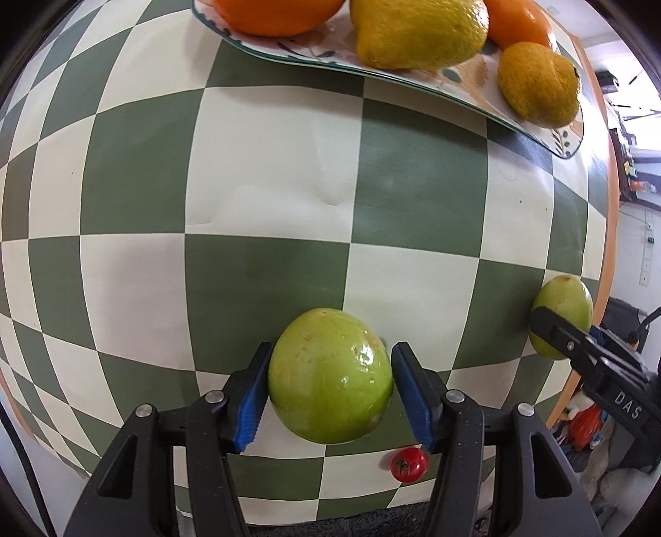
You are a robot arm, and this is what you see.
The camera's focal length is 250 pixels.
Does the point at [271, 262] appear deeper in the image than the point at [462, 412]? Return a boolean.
true
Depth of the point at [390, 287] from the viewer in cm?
12.8 cm
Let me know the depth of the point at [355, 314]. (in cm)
12.9 cm
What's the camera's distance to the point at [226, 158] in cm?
10.1 cm
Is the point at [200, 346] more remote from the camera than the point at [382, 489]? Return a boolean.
false
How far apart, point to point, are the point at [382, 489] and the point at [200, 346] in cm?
21.1 cm
